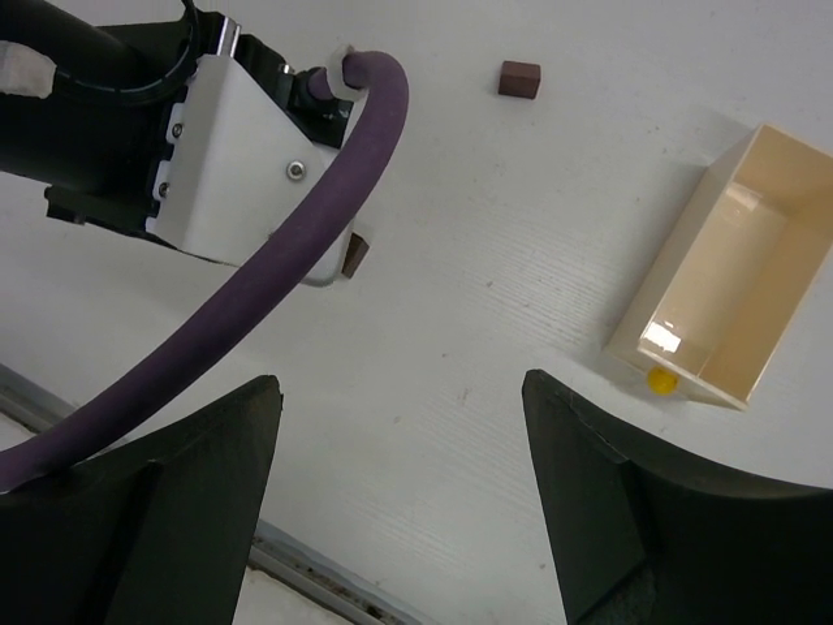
Prompt: Camera's-eye view: which sideways move, right or left, would carry the gripper clear of the small dark brown five-sided block at x=518, y=77?
Response: left

Prompt: If the pale cream open-topped box at x=710, y=313 were pushed directly toward the centre of the photo, which way would it move in the image, right or left?
Response: left

